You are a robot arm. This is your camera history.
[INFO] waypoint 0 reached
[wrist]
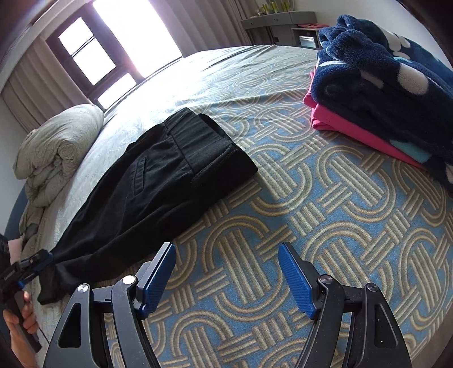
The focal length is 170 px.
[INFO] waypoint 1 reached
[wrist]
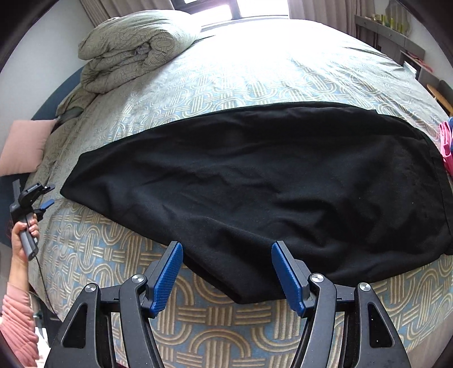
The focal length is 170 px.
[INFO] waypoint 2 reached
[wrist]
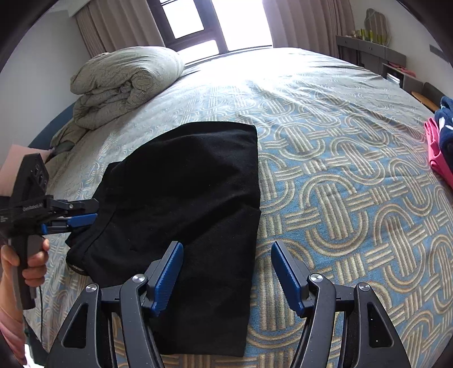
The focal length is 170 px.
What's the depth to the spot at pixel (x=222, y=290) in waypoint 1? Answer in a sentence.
The depth is 0.151 m.
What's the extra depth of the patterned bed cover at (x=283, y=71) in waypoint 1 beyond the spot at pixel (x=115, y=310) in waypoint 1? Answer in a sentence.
The gap is 0.247 m.
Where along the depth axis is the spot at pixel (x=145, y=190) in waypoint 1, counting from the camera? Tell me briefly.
0.228 m or so.
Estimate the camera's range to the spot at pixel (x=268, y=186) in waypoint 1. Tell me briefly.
About 0.181 m from the camera.
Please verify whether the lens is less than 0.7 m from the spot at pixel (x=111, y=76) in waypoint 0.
no
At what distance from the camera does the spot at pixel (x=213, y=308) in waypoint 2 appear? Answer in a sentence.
It's about 0.119 m away.
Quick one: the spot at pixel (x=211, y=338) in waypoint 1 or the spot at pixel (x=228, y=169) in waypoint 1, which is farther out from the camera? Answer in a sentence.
My answer is the spot at pixel (x=228, y=169) in waypoint 1.
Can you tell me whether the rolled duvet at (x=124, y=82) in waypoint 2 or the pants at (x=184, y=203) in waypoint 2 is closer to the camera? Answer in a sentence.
It looks like the pants is nearer.
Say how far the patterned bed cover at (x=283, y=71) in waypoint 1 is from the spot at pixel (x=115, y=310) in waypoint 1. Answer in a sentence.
I get 0.463 m.
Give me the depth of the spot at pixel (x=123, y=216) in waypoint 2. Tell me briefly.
Roughly 0.204 m.
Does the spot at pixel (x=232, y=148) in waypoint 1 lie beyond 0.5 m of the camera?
no
